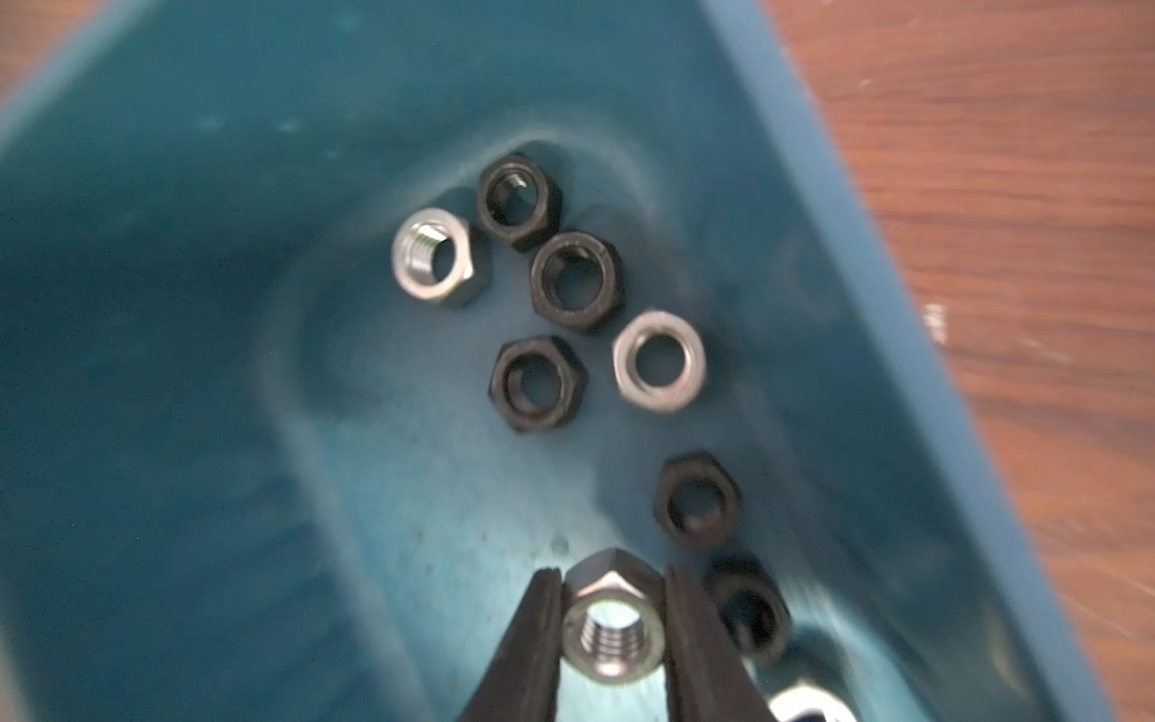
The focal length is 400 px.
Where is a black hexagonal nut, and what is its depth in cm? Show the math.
Position in the image: (571, 246)
Endpoints: (532, 264), (624, 297)
Size in pixels = sqrt((624 - 532)**2 + (297 - 264)**2) = 98 px
Real size ~ 2.6 cm
Depth = focal length * real size / size in pixels = 400 * 2.6 / 98 = 10.6 cm
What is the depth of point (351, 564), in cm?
13.5
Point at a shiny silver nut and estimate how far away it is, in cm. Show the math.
Position in the image: (431, 229)
Endpoints: (393, 242), (490, 273)
Size in pixels = sqrt((490 - 393)**2 + (273 - 242)**2) = 102 px
Real size ~ 2.9 cm
Depth = focal length * real size / size in pixels = 400 * 2.9 / 102 = 11.4 cm
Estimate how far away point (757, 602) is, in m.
0.106
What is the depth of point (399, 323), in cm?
13.1
